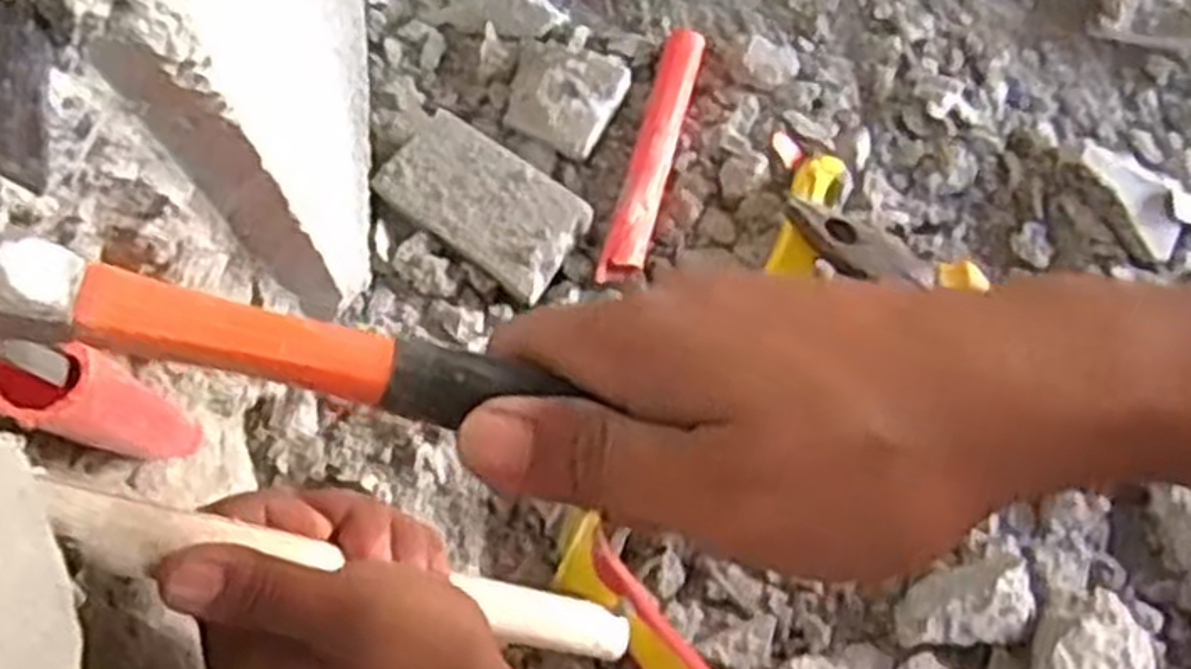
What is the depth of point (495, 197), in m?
0.572
